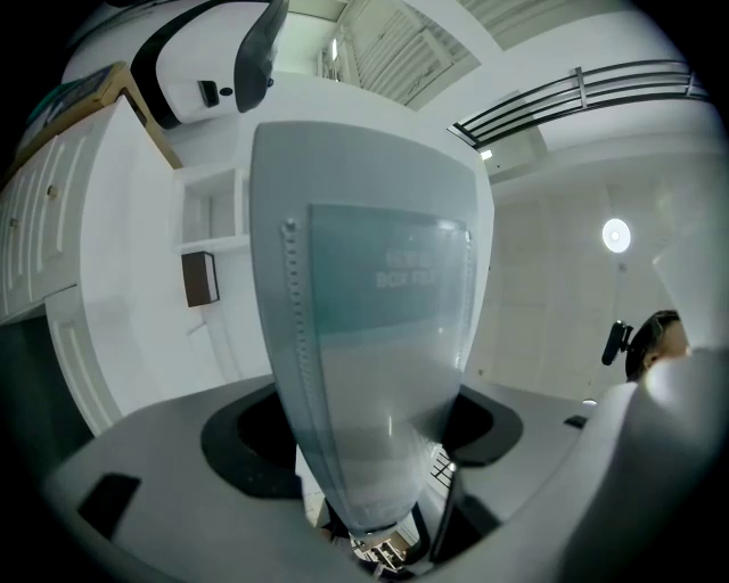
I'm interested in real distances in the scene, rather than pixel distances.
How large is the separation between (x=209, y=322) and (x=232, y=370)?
0.779 feet

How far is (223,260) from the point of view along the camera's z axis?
1.931 ft

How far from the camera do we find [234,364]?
619mm

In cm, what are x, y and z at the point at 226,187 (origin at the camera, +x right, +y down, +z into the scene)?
(-56.3, -41.6, 52.0)

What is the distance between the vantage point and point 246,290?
65.4cm

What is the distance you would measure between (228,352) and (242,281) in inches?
12.41

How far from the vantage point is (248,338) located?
0.66 meters

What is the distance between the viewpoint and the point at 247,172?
49.8 centimetres

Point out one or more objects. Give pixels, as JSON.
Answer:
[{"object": "file", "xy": [376, 286]}]

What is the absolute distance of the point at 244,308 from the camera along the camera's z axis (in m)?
0.65

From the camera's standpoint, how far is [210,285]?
503mm

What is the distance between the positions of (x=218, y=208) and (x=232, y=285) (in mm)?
330

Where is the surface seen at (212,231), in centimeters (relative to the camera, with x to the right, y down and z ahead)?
(-62.4, -23.8, 54.5)

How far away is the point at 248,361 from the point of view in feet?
2.17
